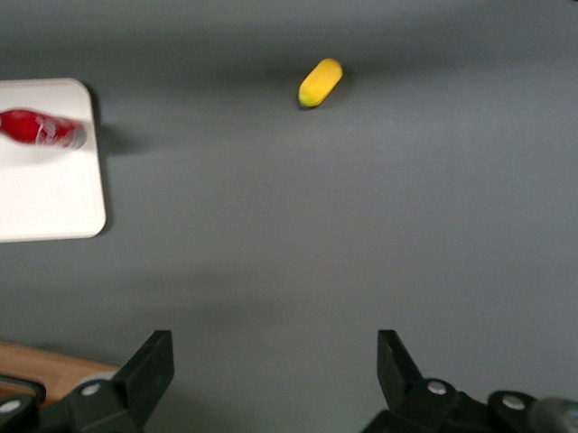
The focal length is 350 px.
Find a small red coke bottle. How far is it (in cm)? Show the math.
Position in the image: (29, 126)
Edge pixels: (41, 145), (44, 113)
Size in pixels = √((44 - 41)² + (145 - 113)²) = 32 px
True size ≈ 4.6 cm
Depth = focal length × true size / size in pixels = 350 × 4.6 / 32 = 50.3 cm
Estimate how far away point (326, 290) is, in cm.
65.0
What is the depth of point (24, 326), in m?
0.643
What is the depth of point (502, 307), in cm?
66.6
